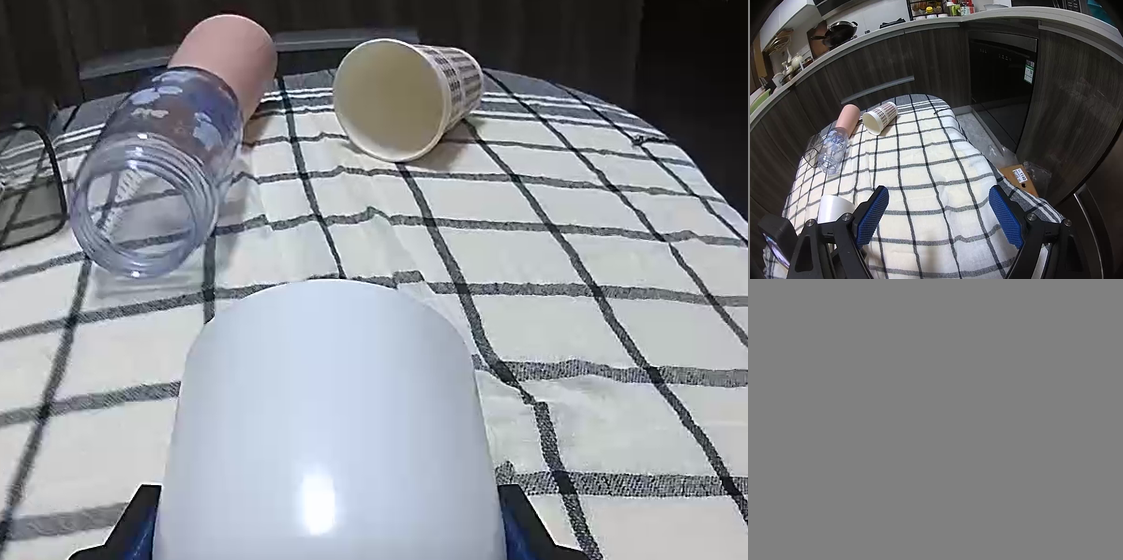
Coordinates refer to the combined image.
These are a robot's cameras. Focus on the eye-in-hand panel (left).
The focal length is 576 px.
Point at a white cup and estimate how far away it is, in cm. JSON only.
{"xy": [331, 490], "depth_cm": 8.3}
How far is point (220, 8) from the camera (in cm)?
79.7
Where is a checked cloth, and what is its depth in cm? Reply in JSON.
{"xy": [664, 369], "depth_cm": 18.4}
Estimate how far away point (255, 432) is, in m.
0.092
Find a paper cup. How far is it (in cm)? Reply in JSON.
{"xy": [406, 97], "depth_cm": 29.5}
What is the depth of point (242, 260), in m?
0.247
